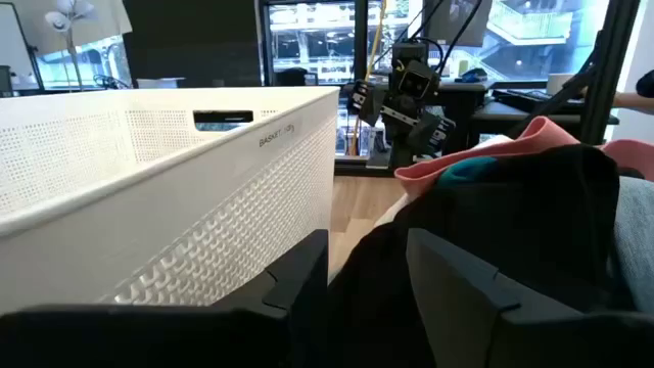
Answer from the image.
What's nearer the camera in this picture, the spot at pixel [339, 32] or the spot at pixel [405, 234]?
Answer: The spot at pixel [405, 234].
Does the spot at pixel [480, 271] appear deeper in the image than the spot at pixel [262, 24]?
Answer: No.
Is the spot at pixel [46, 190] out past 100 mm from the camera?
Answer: Yes.
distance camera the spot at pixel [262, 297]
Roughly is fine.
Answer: Roughly 62 mm.
